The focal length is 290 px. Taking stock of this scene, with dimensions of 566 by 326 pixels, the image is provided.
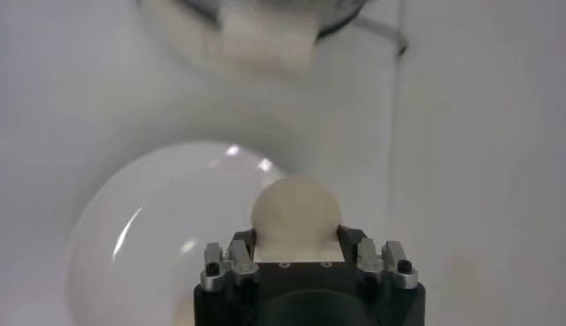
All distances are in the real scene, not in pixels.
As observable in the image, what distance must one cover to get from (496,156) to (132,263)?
485 millimetres

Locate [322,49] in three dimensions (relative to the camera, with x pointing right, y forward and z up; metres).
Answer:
(0.061, 0.476, 0.195)

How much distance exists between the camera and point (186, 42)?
0.332 m

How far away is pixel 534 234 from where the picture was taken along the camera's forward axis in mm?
326

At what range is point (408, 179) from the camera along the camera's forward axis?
0.501 meters

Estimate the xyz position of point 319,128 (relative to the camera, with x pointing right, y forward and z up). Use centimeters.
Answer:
(5.6, 47.3, 6.4)

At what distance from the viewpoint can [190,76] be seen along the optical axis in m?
0.399

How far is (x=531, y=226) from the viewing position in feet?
1.080

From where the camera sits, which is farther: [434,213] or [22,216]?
[434,213]

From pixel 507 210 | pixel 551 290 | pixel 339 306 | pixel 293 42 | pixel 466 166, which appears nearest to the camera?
pixel 339 306

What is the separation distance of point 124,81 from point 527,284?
1.767ft

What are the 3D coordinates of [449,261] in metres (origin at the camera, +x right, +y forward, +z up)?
(0.236, 0.415, -0.134)

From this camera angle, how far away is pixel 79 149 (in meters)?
0.349

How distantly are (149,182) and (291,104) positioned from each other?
23.4 cm

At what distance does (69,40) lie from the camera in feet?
1.139

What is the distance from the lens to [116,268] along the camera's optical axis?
357mm

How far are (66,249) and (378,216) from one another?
459mm

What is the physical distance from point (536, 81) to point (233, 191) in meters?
0.401

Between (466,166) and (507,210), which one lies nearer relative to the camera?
(507,210)

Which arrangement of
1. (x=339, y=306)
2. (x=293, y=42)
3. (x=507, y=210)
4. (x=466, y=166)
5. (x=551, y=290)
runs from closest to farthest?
(x=339, y=306) < (x=293, y=42) < (x=551, y=290) < (x=507, y=210) < (x=466, y=166)

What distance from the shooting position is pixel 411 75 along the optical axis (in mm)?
519

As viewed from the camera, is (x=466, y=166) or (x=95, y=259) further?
(x=466, y=166)

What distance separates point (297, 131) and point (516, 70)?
295mm
